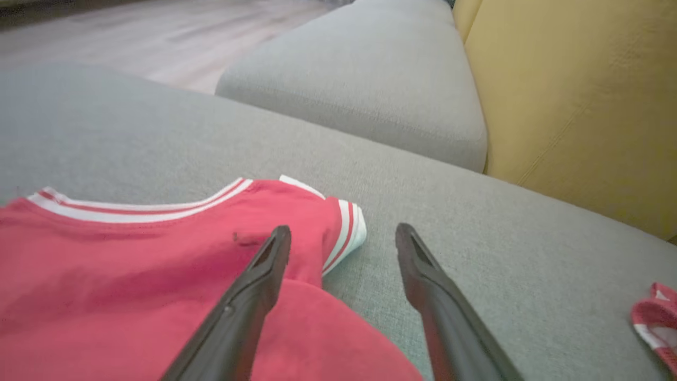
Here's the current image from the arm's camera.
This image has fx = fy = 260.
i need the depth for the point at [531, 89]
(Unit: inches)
It's 17.1 inches away.
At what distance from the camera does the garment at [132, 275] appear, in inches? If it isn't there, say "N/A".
The camera is 5.5 inches from the garment at [132, 275].
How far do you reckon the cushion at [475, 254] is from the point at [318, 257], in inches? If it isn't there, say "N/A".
The distance is about 5.3 inches.
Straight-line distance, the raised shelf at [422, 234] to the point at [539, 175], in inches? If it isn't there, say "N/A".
N/A
